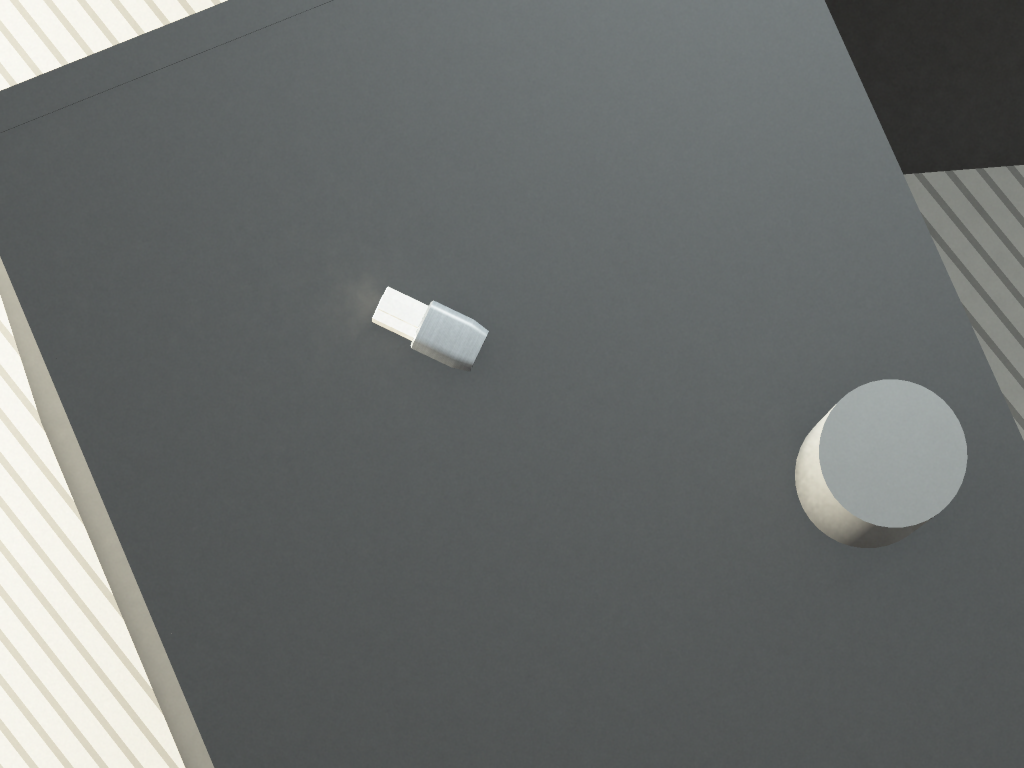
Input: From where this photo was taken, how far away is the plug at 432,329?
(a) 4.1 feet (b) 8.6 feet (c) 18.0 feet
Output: (a)
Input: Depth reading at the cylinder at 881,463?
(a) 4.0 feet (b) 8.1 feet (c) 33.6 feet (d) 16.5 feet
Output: (a)
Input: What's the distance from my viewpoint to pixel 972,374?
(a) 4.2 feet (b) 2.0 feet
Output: (a)
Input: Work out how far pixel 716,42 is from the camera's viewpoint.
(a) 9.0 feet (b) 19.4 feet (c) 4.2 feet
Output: (c)
